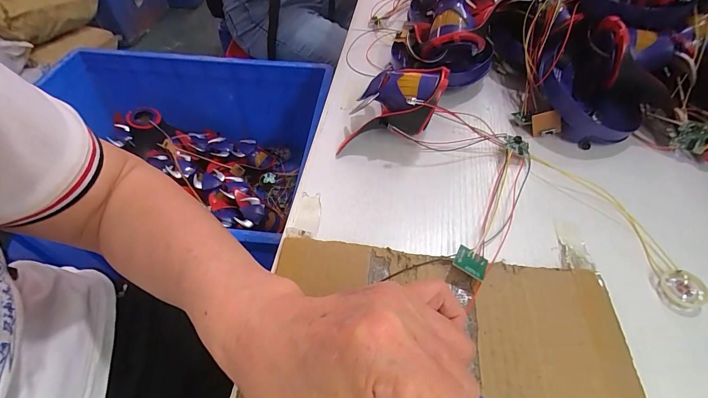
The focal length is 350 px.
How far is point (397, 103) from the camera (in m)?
0.289
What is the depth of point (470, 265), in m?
0.236
